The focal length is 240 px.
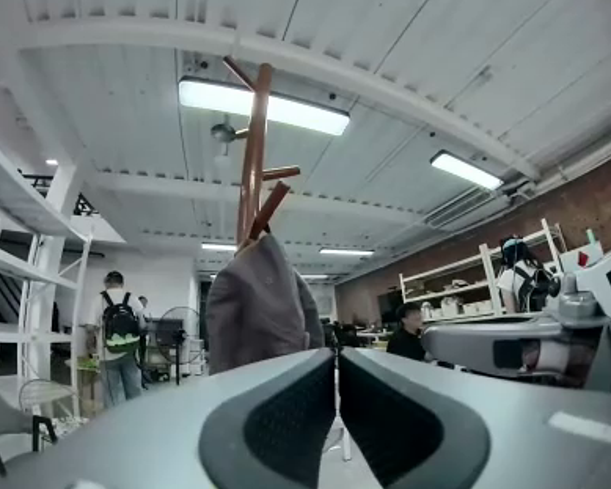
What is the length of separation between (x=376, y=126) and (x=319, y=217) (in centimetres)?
213.3

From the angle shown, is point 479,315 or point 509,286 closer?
point 509,286

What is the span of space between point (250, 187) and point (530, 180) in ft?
13.503

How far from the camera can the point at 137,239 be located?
4.249m

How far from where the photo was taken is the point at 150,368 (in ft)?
15.025

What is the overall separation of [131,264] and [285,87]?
5.206 meters

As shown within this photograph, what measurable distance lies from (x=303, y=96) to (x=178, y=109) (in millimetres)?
1138

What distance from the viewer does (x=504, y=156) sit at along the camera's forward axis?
7.031 feet

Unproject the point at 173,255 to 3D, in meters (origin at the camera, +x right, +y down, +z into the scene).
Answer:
(-3.084, 0.277, 5.279)

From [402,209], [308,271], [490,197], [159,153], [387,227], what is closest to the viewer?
[159,153]

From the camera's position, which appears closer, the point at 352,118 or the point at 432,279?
the point at 352,118

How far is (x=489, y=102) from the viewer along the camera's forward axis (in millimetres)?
1654

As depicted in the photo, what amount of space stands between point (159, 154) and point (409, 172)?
3069 millimetres

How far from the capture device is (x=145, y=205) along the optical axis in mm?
3456

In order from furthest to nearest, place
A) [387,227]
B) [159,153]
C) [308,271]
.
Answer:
1. [308,271]
2. [387,227]
3. [159,153]

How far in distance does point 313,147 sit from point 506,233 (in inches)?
143.22

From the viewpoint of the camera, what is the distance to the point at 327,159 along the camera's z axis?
2645mm

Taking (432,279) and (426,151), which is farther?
(432,279)

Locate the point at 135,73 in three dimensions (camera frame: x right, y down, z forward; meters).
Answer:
(-1.394, -1.323, 1.439)

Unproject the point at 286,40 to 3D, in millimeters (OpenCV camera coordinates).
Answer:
(-168, -1405, 1325)

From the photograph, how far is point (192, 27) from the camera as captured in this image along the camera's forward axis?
1.122 meters

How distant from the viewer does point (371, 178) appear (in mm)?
3007

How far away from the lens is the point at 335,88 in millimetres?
1713
